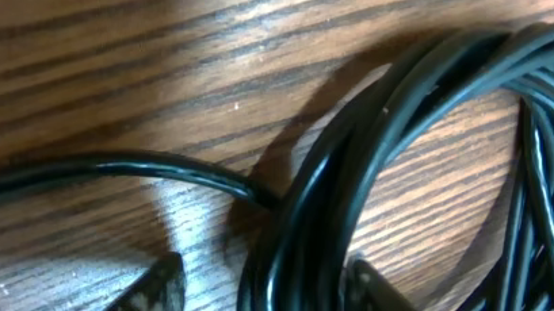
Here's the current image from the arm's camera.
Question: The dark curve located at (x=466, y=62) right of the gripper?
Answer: Yes.

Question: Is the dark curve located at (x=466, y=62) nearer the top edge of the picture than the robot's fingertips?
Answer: Yes.

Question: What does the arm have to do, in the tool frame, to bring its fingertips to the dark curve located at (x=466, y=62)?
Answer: Right by 4.4 cm, then up by 4.2 cm, then forward by 2.1 cm.

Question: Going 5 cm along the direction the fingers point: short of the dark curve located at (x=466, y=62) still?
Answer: No.

